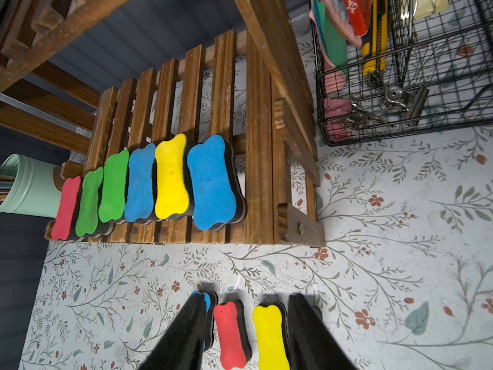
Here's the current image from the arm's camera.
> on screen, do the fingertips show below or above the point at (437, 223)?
below
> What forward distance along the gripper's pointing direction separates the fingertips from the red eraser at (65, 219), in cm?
14.2 cm
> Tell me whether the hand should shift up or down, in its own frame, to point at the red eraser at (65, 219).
down
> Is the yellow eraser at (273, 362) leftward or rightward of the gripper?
right
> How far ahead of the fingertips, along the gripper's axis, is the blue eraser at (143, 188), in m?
0.119 m
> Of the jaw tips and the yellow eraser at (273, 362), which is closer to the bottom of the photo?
the yellow eraser at (273, 362)
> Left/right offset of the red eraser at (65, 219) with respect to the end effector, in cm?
left by 21.6 cm
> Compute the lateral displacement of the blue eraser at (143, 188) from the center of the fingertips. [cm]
left by 10.3 cm
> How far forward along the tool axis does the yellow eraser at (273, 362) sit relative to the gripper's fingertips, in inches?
2.9 in
